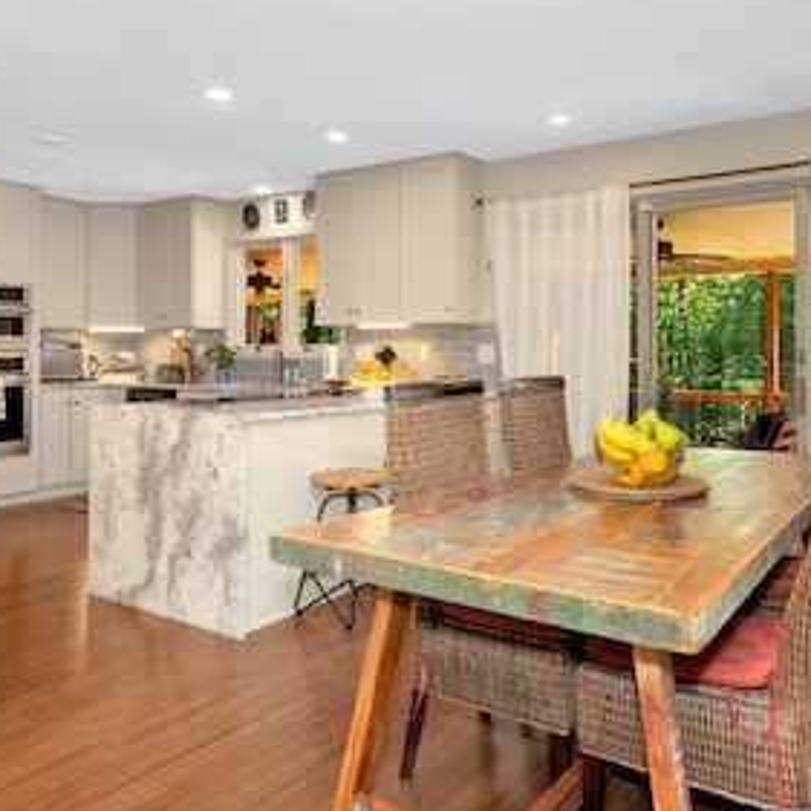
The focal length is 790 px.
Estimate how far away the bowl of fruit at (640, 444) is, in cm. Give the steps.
Endpoints: (595, 448), (686, 448)
Actual span ≈ 24.6 cm
Span in pixels = 686 - 595 = 91 px
Depth = focal length · actual span / span in pixels = 790 · 24.6 / 91 = 213.6 cm
